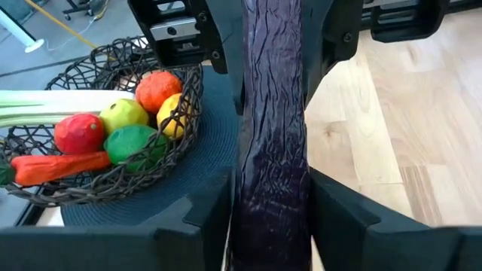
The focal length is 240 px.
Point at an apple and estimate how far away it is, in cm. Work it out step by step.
Position in the image: (123, 114)
Endpoints: (102, 119), (144, 109)
Size in the image = sqrt((144 - 102)**2 + (119 - 109)**2) = 43 px
Actual size ~ 6.3 cm
Distance from the camera = focal length * actual size / size in the image = 240 * 6.3 / 43 = 35.2 cm
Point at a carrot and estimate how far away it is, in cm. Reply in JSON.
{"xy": [61, 165], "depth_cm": 32.9}
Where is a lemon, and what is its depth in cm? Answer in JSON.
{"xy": [175, 115], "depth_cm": 28.4}
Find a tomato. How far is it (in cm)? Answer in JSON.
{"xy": [77, 132], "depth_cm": 33.6}
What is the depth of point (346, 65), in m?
0.397
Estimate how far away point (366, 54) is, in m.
0.397
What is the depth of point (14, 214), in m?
0.395
